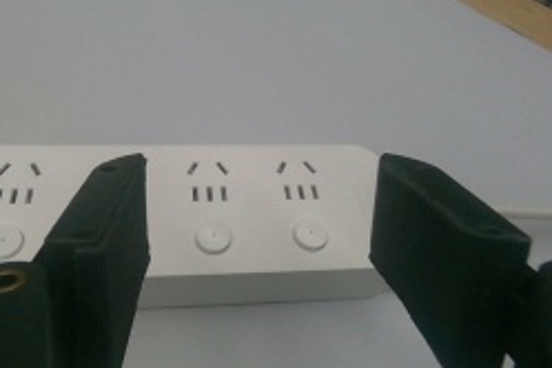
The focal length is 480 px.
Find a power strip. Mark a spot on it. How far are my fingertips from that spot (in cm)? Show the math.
Where the fingertips would meet: pixel (245, 187), depth ≈ 11.2 cm
Power strip: pixel (182, 216), depth ≈ 20.6 cm
Ahead = object depth - fingertip depth = 20.6 - 11.2 = 9.4 cm
Right of the fingertips ≈ -1.9 cm
Down from the fingertips ≈ 1.8 cm
Total distance = √(ahead² + right² + down²) = √(9.4² + (-1.9)² + 1.8²) = 9.8 cm
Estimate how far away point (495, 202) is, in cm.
26.5
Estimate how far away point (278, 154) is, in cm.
23.1
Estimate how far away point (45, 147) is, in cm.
22.0
